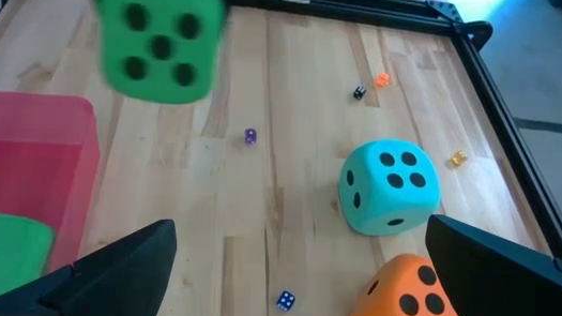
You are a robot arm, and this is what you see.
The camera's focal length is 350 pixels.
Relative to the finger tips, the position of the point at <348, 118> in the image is higher.
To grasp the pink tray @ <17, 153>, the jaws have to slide left.
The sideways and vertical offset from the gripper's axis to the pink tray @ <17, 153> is 0.285 meters to the left and 0.049 meters down.
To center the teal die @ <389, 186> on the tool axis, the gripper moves 0.097 meters to the right and 0.070 meters down.
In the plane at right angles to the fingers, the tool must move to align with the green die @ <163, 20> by 0.085 meters to the left and 0.072 meters up.
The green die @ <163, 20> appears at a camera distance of 0.229 meters.
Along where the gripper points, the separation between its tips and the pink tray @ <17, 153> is 0.256 meters.
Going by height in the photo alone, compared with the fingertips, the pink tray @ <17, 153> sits higher.
